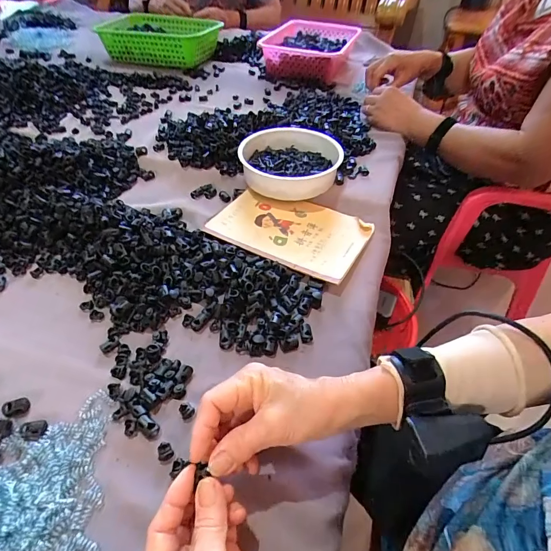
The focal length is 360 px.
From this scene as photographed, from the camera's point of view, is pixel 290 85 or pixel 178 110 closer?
pixel 178 110

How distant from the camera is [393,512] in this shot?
16.38 inches

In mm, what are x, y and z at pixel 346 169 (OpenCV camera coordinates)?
(119, -178, 612)

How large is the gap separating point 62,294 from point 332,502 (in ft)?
1.218

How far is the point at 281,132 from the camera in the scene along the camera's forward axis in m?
0.636

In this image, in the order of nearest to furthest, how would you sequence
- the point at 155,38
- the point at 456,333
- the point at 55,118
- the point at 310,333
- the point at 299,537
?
the point at 299,537
the point at 310,333
the point at 55,118
the point at 155,38
the point at 456,333

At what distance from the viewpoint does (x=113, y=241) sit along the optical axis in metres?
0.454

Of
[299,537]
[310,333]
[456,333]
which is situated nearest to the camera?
[299,537]

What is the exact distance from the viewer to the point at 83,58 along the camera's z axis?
0.982 metres

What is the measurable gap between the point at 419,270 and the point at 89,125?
75.6 cm

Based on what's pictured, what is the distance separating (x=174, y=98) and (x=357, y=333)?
0.685 metres

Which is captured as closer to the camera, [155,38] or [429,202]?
[429,202]

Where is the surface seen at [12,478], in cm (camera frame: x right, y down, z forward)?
(-21.5, 16.6, 29.7)

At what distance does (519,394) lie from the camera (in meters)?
0.304

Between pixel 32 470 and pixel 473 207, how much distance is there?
2.506 ft

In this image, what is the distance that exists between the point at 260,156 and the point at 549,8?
0.577 m

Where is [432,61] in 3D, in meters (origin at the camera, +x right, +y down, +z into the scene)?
(0.357, -0.487, 0.827)

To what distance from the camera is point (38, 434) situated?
322 millimetres

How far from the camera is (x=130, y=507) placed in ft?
0.944

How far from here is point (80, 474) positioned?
0.988 ft

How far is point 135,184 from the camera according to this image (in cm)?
61.5

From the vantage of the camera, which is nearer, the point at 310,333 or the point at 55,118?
the point at 310,333

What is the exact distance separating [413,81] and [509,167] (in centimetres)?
35.9
